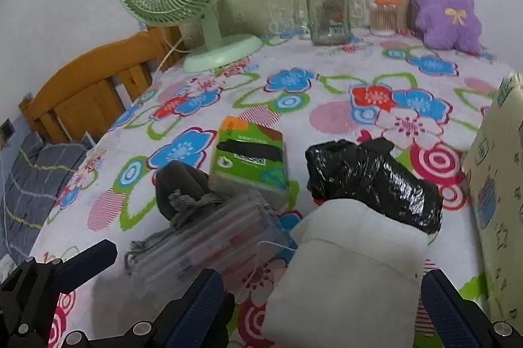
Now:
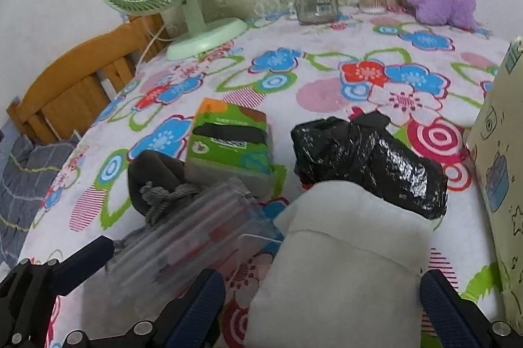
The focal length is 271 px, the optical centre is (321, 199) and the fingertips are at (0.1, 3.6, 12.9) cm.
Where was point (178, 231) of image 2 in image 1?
[202, 236]
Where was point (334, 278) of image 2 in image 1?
[340, 280]
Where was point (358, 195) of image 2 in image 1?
[363, 211]
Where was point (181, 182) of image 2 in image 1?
[205, 191]
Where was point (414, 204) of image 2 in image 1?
[412, 221]
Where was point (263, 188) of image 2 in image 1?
[279, 201]
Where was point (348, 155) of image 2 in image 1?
[355, 176]
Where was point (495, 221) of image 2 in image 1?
[484, 237]
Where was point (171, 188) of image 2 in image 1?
[197, 196]
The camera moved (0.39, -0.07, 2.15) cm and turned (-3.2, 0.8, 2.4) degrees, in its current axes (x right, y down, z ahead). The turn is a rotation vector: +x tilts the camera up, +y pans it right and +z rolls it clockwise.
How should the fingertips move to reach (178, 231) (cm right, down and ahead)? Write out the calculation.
Match in image 1: (202, 236)
Lens distortion: too large to triangulate
Depth by eye ≈ 13.2 cm
Right of the camera ≈ -7.8 cm
Down from the camera ≈ 1.8 cm
Offset = (right, down, depth) - fingertips = (-7.8, 1.8, 13.2) - (0.1, 3.6, 12.9) = (-7.9, -1.8, 0.3) cm
Would closing now pinch that exact spot? no
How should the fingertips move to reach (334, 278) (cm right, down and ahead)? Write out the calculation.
Match in image 1: (340, 280)
Lens distortion: small
With the camera's turn undone = (340, 280) rotated by (3.2, -0.8, -2.4) degrees = (339, 263)
Disparity in y = 263 - 278 = -15 px
Pixels from centre = 263 - 199 = 64 px
Depth = (focal length · move down - pixels from centre · move ahead) / disparity = (271 · (-0.07) - 64 · 2.15) / (-15) = (-18.97 - 137.6) / (-15) = -156.57 / (-15) = 10.4 cm
Right of the camera = (x - centre x) · depth / focal length = (334 - 321) · 10.4 / 271 = 0.5 cm
Down from the camera = (y - centre y) · depth / focal length = (278 - 199) · 10.4 / 271 = 3.0 cm
Offset = (right, down, depth) - fingertips = (0.5, 3.0, 10.4) - (0.1, 3.6, 12.9) = (0.4, -0.6, -2.5) cm
Would closing now pinch that exact spot? maybe
